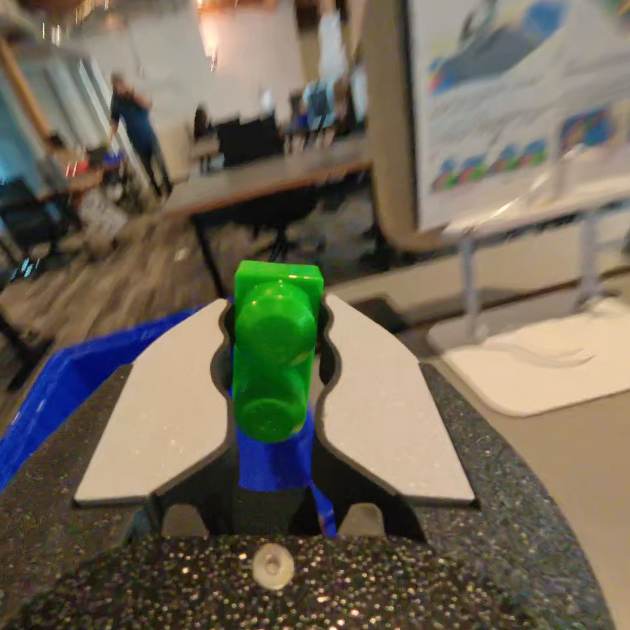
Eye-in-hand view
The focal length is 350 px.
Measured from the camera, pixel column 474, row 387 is 0.392 metres away.
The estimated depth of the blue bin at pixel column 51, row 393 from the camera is 0.346 metres.
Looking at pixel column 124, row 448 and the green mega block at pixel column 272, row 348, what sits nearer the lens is pixel column 124, row 448.
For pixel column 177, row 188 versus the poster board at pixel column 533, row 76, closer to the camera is the poster board at pixel column 533, row 76.
